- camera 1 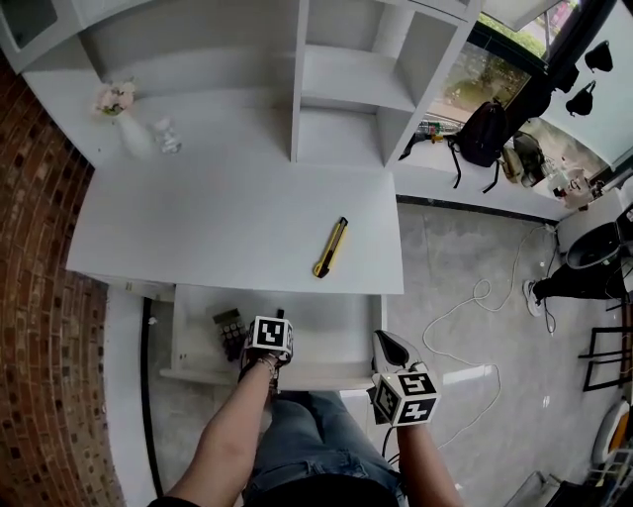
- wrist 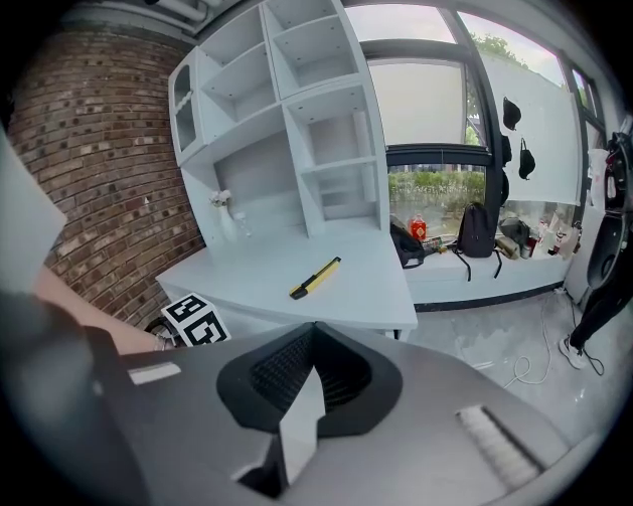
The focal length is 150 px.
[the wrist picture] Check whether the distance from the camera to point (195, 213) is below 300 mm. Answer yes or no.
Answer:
No
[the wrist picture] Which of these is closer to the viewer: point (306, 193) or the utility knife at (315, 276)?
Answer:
The utility knife at (315, 276)
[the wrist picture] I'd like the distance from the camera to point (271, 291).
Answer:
327 mm
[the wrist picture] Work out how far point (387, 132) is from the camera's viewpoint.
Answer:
800 mm
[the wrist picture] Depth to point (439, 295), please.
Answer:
874 mm
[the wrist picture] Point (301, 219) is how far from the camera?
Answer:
807 mm
